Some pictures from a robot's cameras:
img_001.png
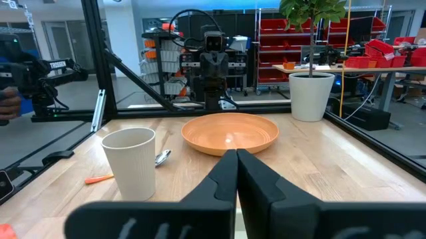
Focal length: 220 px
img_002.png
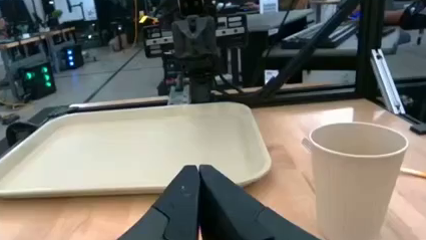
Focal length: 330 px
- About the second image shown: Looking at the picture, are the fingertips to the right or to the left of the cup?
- left
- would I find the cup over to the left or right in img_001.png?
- left
